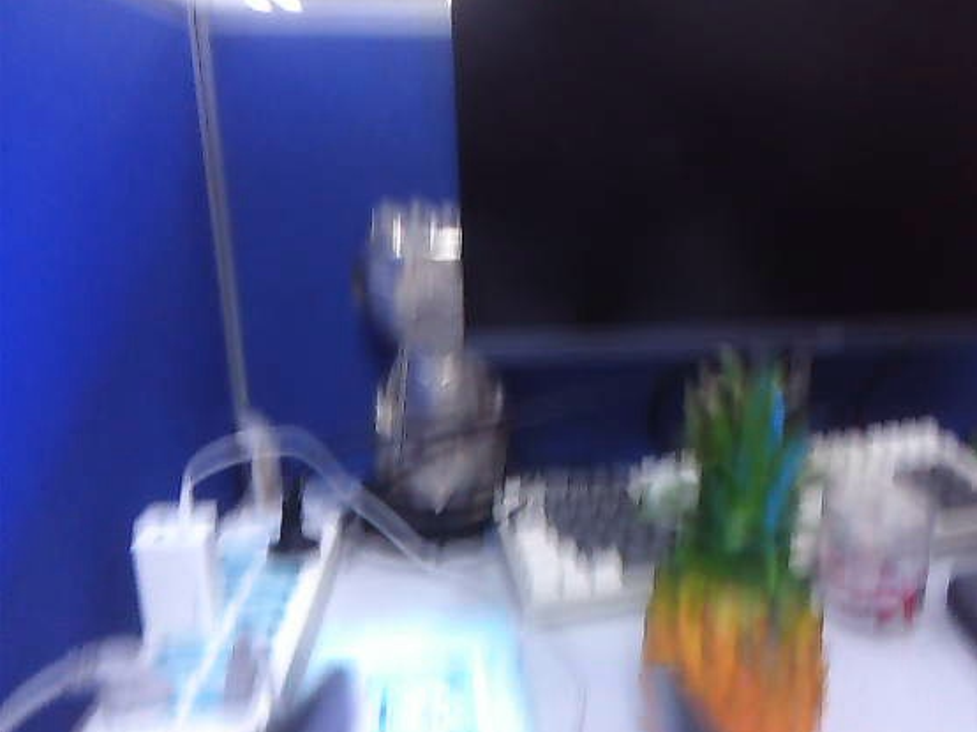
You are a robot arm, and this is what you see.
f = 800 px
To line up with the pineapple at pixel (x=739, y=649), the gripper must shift right.
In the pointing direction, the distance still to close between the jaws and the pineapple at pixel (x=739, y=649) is 21.5 centimeters.
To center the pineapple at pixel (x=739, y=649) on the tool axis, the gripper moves 8.8 centimeters to the right and 24.6 centimeters down.
